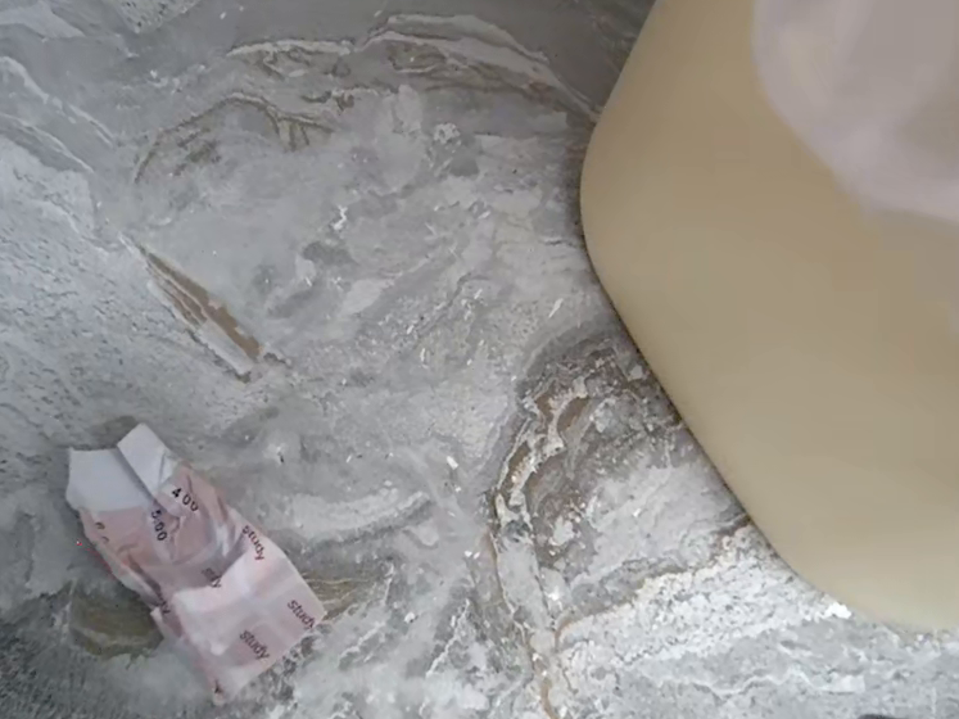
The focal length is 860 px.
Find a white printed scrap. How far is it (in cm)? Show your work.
Location: (188, 554)
Edge pixels: (107, 450), (277, 660)
Size in pixels = √((277 - 107)² + (660 - 450)²) = 270 px
Physical size ≈ 7.0 cm
Distance = focal length × physical size / size in pixels = 860 × 7.0 / 270 = 22.3 cm
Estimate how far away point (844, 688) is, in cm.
25.0
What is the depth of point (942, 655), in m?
0.257
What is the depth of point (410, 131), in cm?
29.0
